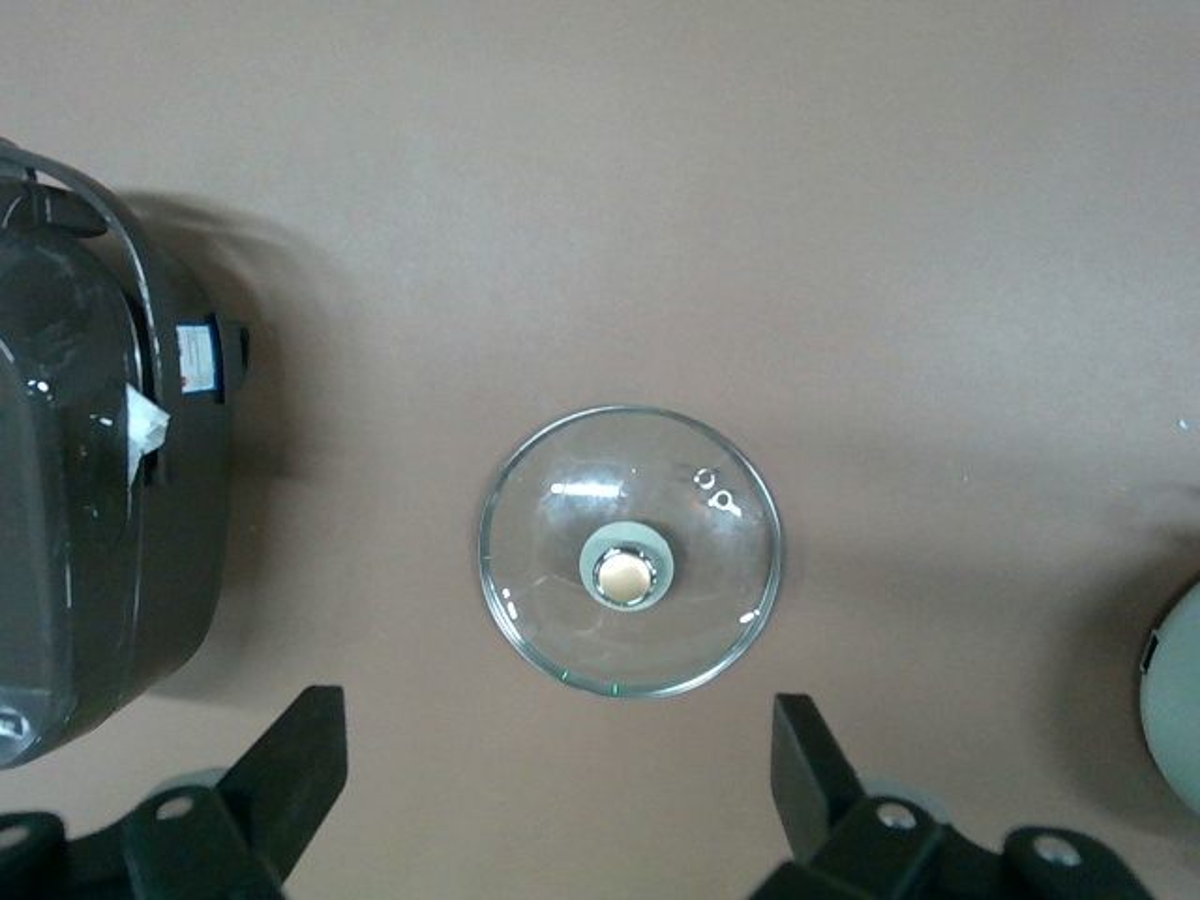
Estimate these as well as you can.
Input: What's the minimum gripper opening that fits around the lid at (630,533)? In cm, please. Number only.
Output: 23.8
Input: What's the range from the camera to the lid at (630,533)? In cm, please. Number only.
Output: 54.1
